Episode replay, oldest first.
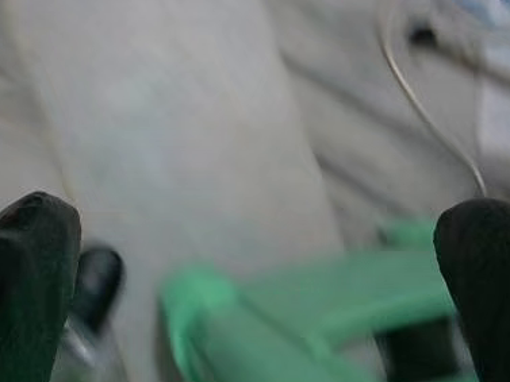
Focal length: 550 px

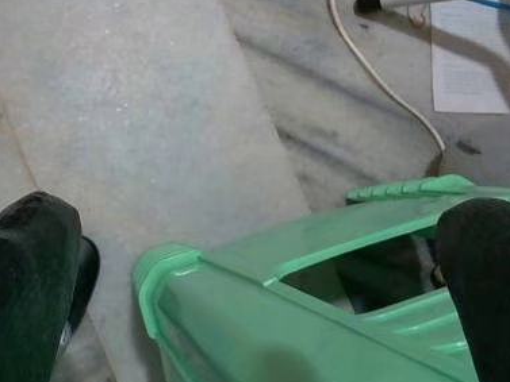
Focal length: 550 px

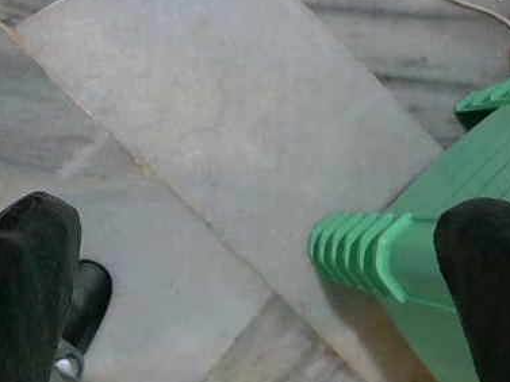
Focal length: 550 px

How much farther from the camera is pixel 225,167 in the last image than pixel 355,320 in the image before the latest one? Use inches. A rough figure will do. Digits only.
17
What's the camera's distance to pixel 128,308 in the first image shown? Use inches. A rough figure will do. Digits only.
24
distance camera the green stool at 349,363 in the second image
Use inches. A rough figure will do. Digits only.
8
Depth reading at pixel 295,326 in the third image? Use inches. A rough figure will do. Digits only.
27
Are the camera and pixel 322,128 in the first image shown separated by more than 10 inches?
Yes.
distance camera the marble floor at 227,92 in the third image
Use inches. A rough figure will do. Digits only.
26
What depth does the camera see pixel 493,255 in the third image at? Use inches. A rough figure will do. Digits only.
3
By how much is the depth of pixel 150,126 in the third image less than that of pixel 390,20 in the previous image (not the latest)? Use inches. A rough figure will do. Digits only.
4
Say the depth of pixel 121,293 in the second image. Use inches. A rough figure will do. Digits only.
25
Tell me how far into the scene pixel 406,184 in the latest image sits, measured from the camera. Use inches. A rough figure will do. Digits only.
29
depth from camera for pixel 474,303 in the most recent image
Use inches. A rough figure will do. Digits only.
4
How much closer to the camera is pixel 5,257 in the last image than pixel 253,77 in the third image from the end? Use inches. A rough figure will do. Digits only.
23
